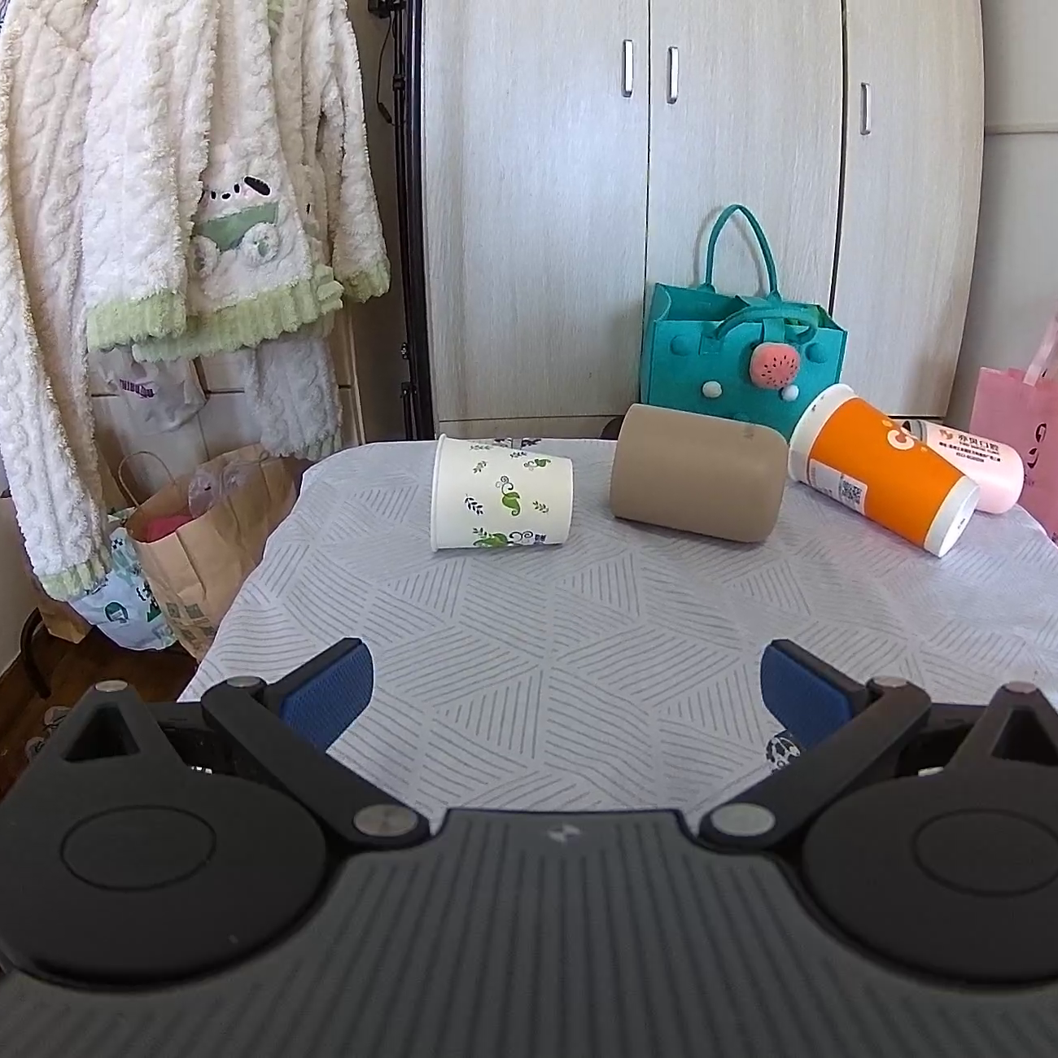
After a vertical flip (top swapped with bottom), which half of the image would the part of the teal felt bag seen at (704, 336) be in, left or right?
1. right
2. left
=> 1.
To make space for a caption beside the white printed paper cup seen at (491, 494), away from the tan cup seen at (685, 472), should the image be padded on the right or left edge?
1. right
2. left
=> 2.
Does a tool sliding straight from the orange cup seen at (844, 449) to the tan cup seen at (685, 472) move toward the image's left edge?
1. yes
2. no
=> 1.
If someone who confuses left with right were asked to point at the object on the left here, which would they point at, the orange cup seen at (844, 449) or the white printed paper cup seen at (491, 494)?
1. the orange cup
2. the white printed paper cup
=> 1.
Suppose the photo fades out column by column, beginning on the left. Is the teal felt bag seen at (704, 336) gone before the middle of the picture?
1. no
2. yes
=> 1.
